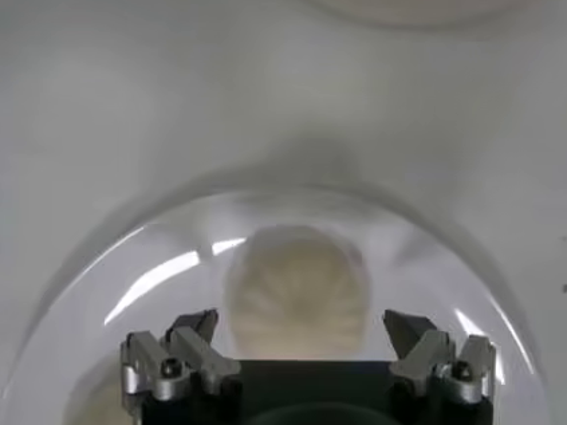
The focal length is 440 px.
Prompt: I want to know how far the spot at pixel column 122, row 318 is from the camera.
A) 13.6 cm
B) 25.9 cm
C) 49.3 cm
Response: B

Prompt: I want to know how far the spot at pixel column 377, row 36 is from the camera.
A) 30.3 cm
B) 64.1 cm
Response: A

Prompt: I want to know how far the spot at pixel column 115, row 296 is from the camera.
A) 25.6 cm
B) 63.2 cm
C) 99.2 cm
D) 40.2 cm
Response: A

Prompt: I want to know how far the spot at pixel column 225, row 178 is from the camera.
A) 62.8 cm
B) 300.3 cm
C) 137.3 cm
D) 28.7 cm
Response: D

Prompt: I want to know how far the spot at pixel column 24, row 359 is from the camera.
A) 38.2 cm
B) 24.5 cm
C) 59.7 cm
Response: B

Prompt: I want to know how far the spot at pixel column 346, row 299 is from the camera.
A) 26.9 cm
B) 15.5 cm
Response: A

